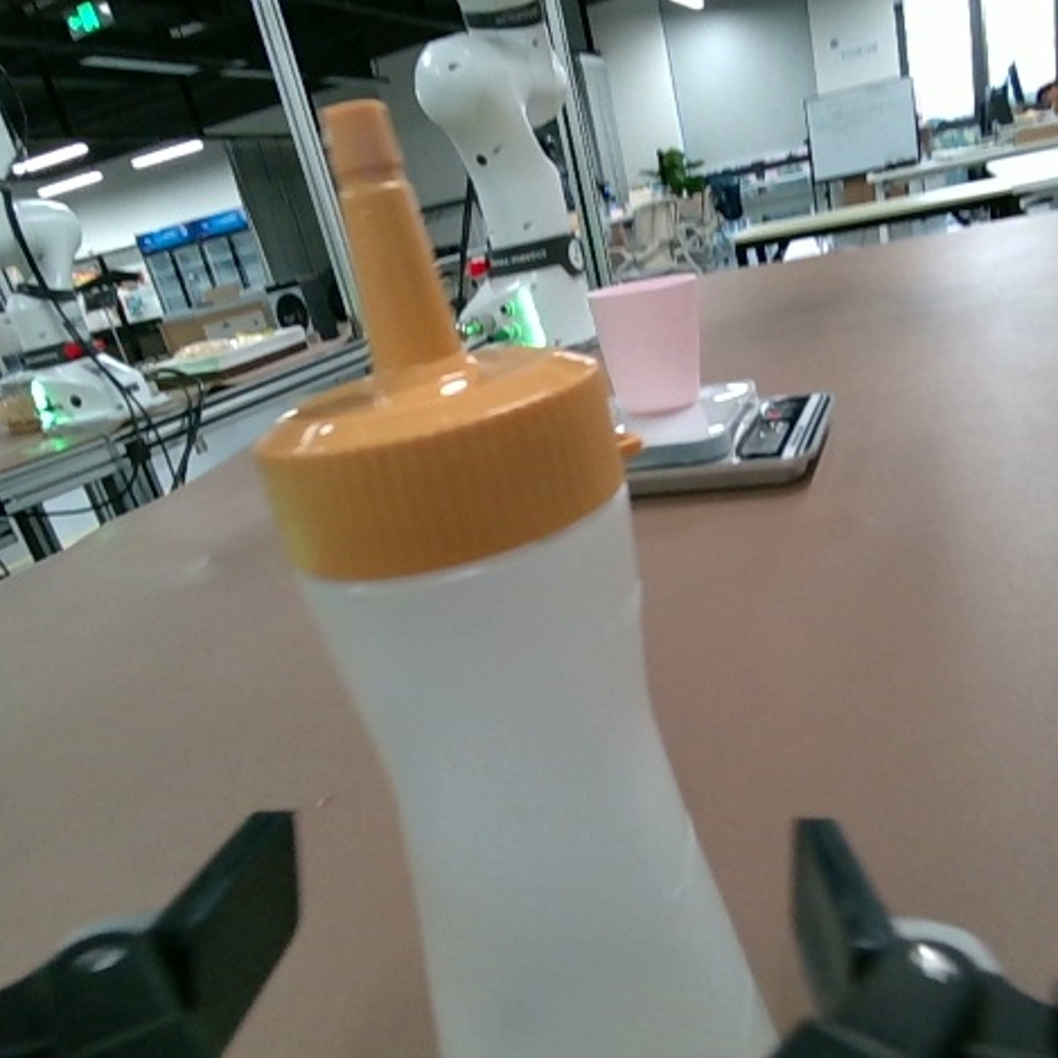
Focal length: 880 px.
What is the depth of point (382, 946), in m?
0.24
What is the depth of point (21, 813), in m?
0.35
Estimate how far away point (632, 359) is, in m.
0.57
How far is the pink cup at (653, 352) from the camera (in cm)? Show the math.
Actual size: about 8.7 cm
Opposite edges: (641, 280), (664, 411)
Size in the image = sqrt((664 - 641)^2 + (411 - 280)^2) = 133 px
Distance from the camera = focal length * actual size / size in the image = 880 * 8.7 / 133 = 57.6 cm
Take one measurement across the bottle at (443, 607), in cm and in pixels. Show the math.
Actual size: about 4.4 cm
Opposite edges: (326, 638), (634, 559)
Size in the image = sqrt((634 - 326)^2 + (638 - 559)^2) = 318 px
